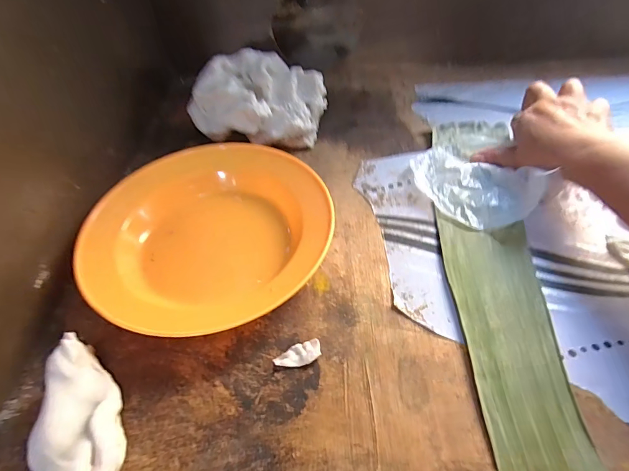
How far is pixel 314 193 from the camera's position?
380mm

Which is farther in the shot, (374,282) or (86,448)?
(374,282)

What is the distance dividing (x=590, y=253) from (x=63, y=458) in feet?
1.37

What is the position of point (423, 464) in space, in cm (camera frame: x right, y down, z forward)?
(6.7, 14.2, 24.8)

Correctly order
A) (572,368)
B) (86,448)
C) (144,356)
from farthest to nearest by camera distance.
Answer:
(144,356)
(572,368)
(86,448)

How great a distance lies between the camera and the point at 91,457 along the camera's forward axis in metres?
0.24

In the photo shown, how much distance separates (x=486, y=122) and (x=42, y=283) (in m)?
0.48

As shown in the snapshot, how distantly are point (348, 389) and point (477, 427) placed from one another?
87 mm

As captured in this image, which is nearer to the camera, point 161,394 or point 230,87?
point 161,394

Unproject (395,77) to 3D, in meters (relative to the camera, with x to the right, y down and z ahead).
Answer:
(0.110, -0.215, 0.548)

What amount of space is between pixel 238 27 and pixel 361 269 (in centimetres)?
39.7

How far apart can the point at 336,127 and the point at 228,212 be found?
0.19 meters

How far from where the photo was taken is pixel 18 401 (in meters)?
0.30

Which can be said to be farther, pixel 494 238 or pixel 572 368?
pixel 494 238

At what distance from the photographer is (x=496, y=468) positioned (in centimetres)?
24.7

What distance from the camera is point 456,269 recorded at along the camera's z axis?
0.34 metres

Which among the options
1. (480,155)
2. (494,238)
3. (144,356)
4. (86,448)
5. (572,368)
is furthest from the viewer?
(480,155)

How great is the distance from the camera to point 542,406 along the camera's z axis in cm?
26.7

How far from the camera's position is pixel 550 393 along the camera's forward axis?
272 millimetres

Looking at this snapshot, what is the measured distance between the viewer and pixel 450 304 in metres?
0.32

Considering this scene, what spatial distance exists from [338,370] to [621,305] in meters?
0.23

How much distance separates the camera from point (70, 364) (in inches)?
10.66

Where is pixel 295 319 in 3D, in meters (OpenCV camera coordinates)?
(-0.015, 0.069, 0.329)
